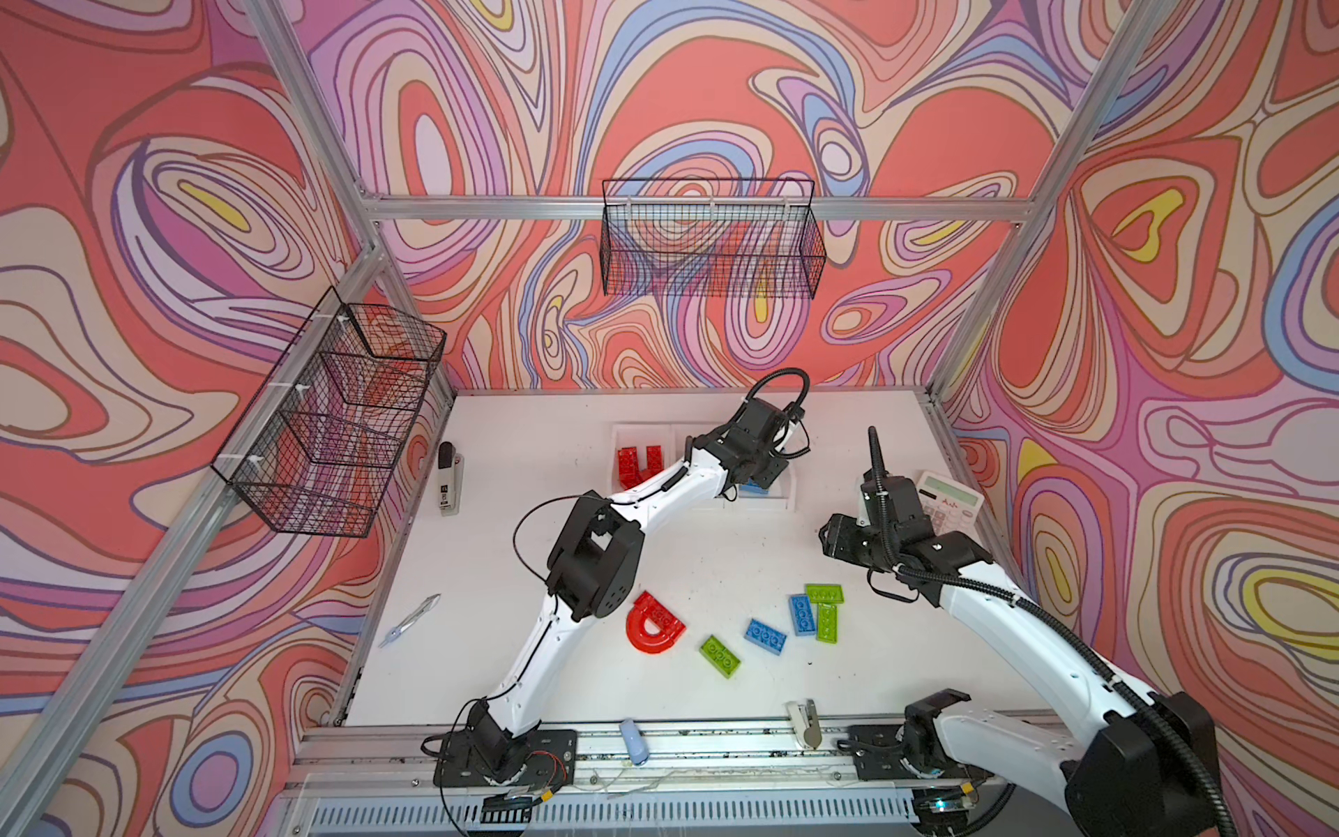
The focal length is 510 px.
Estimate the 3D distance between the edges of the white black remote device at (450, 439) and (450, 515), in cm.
16.8
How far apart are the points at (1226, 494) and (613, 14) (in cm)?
102.4
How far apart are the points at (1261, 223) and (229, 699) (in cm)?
135.1
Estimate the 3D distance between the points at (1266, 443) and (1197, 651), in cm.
27.7
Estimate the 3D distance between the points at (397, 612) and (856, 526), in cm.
78.4
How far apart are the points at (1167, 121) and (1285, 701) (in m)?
0.73
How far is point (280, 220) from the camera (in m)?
0.75
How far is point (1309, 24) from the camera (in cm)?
54.3
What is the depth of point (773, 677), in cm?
82.3
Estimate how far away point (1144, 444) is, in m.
0.72
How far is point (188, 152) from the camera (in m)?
0.60
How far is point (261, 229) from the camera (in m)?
0.71
